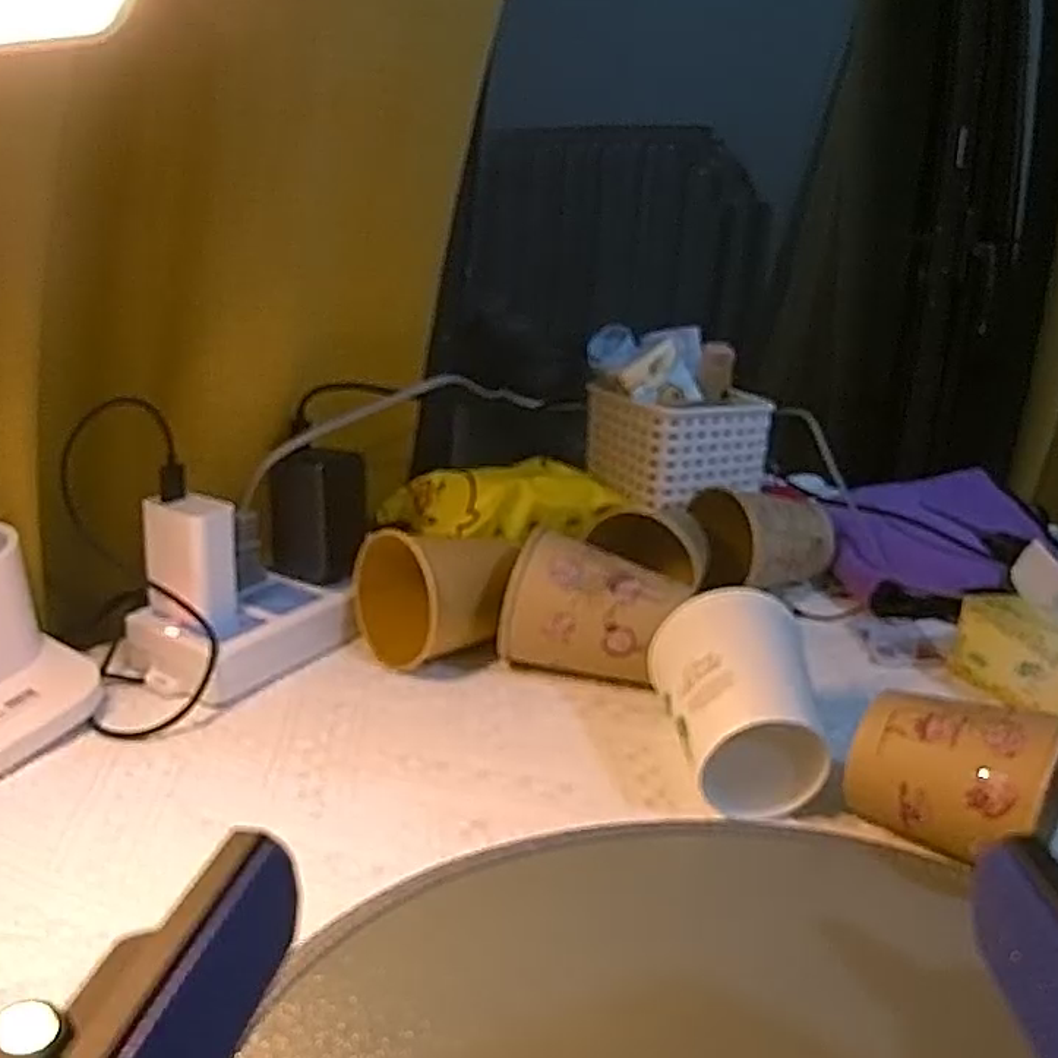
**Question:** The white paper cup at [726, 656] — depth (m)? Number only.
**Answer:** 0.367

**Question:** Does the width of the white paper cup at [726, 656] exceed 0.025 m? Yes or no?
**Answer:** yes

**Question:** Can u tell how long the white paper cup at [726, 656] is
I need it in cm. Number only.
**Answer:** 9.9

